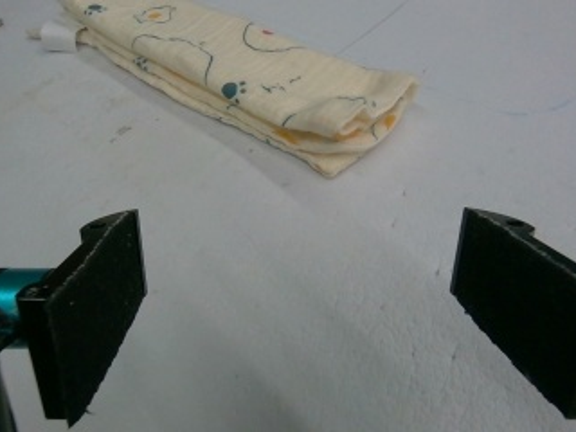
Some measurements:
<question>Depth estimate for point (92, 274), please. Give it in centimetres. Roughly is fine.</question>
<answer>7 centimetres</answer>
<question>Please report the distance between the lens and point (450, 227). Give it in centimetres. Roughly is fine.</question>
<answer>17 centimetres</answer>
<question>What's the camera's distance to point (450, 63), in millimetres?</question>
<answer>246 millimetres</answer>
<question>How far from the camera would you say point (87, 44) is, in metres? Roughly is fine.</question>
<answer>0.30 metres</answer>
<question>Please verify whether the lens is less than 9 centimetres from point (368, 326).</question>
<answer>nope</answer>
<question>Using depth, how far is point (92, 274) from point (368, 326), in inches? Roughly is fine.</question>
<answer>4 inches</answer>
